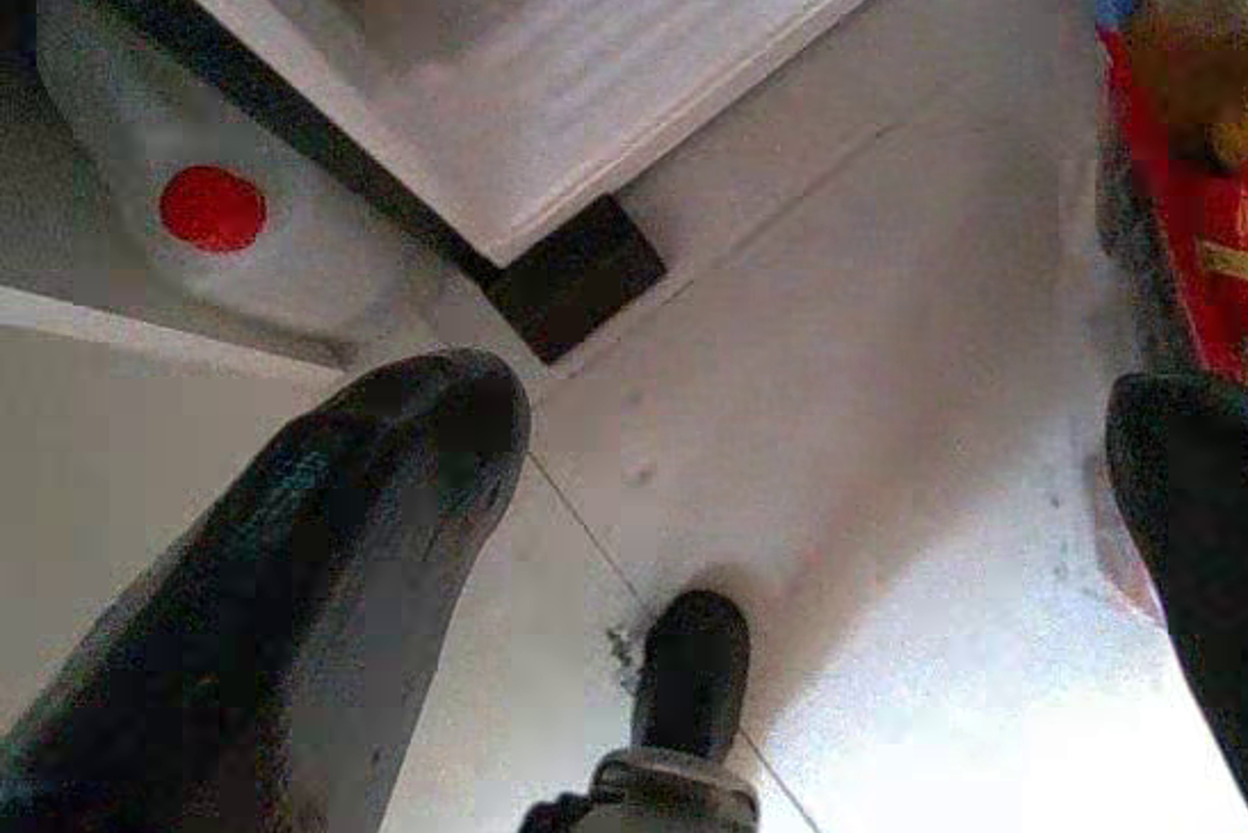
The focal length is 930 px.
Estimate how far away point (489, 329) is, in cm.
65.4
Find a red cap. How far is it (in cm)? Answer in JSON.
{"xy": [220, 215], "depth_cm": 43.9}
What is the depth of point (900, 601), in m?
0.63
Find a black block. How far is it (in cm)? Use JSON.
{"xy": [571, 272], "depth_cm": 62.9}
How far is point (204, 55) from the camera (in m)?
0.30
